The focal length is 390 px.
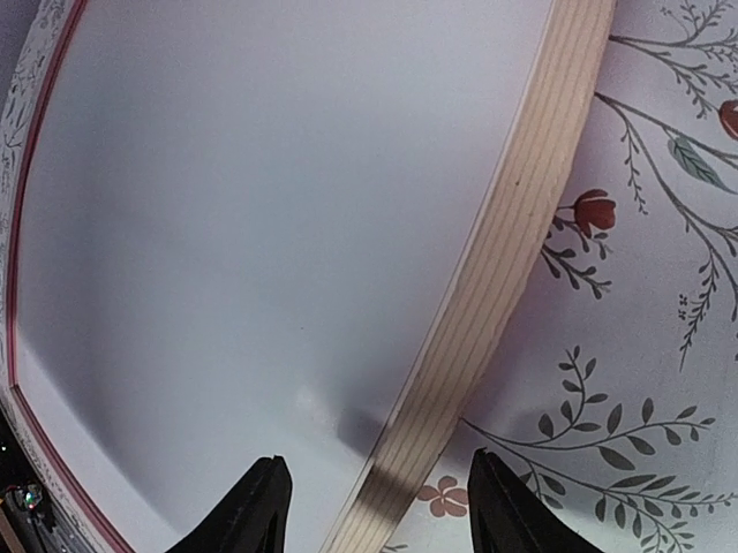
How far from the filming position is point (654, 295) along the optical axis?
83mm

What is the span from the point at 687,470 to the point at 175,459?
20.3cm

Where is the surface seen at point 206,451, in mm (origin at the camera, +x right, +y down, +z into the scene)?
(-71, 76, 148)

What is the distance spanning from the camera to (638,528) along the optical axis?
0.082m

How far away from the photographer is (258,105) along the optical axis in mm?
129

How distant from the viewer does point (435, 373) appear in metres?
0.095

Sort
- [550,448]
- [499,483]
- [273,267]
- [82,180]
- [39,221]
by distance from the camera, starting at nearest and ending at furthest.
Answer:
[499,483] < [550,448] < [273,267] < [82,180] < [39,221]

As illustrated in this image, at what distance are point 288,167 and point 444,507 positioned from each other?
120 mm

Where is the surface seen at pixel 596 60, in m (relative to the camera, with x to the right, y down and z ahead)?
(0.056, -0.054, 0.077)

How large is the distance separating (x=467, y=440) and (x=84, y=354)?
217 millimetres

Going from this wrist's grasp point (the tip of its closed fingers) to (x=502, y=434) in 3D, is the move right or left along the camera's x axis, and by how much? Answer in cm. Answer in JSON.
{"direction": "right", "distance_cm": 3.5}

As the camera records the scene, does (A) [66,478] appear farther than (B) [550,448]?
Yes

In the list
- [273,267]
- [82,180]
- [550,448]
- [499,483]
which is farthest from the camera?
[82,180]

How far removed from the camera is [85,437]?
0.660ft

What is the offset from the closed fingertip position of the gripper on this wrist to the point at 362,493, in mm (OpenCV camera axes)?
(-4, 13, 11)

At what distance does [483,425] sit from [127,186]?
7.21 inches

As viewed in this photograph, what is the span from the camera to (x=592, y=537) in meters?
0.088

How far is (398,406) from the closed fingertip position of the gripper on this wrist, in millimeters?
24

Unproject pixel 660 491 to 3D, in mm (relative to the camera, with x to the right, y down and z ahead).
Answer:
(84, 63, 80)

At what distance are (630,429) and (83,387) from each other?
275 millimetres

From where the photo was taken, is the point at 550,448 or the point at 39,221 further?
the point at 39,221

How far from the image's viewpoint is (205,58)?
0.461ft

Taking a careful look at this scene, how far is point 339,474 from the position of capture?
0.121 m

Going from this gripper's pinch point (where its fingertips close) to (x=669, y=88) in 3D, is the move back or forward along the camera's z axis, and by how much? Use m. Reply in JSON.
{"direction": "back", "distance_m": 0.017}

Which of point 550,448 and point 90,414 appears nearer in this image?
point 550,448

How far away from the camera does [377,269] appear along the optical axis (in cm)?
11.3

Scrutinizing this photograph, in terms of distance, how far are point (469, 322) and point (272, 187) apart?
7.8 centimetres
